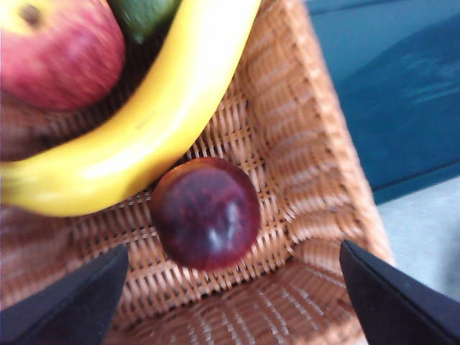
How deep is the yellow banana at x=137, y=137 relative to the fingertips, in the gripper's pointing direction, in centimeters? Roughly 6 cm.
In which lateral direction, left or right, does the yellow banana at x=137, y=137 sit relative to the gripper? Left.
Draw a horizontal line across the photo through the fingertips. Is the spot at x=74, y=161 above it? Yes.
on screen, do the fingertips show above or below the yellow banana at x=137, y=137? Below.
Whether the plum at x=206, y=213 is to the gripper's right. No.
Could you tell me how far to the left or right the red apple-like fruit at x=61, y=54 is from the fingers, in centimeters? 8 cm to the left.
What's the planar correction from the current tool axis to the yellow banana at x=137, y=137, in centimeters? 5 cm to the left, 3 cm up.
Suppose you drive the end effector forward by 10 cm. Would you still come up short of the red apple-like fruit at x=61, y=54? No.
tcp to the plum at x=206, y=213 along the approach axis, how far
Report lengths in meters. Roughly 0.03 m.
